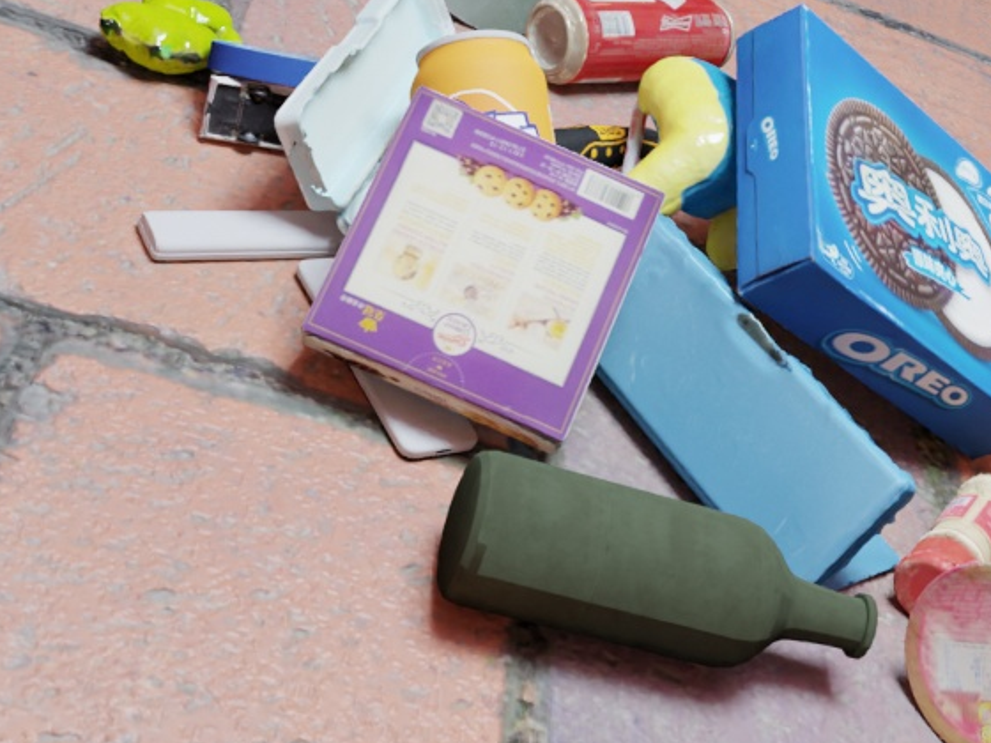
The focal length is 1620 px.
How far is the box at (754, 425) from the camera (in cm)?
90.6
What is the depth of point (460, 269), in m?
0.820
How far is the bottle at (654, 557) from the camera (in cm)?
75.8
